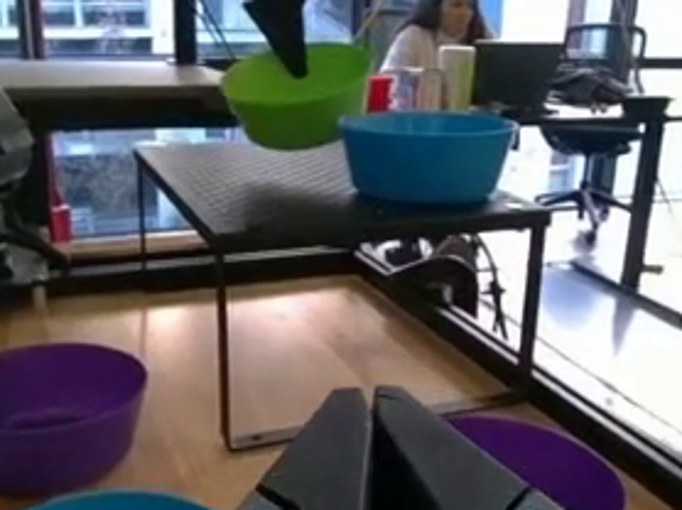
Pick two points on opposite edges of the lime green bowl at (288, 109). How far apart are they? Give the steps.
True span ≈ 11.1 cm
Edge pixels: (226, 96), (364, 96)
Apparent span = 364 - 226 = 138 px
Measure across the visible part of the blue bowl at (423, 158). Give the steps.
True span ≈ 9.9 cm
Edge pixels: (347, 159), (504, 159)
Apparent span = 504 - 347 = 157 px
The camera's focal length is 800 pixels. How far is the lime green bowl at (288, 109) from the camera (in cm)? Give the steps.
Depth = focal length · true span / apparent span = 800 · 11.1 / 138 = 64.3 cm
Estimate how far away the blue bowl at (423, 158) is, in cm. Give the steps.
Depth = focal length · true span / apparent span = 800 · 9.9 / 157 = 50.4 cm
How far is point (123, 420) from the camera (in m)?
0.448
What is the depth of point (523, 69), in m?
2.731
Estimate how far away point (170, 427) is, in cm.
50.8
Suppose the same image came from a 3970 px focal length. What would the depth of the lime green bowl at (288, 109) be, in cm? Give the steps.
Depth = focal length · true span / apparent span = 3970 · 11.1 / 138 = 319.3 cm
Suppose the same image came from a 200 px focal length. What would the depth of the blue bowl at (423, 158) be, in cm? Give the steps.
Depth = focal length · true span / apparent span = 200 · 9.9 / 157 = 12.6 cm
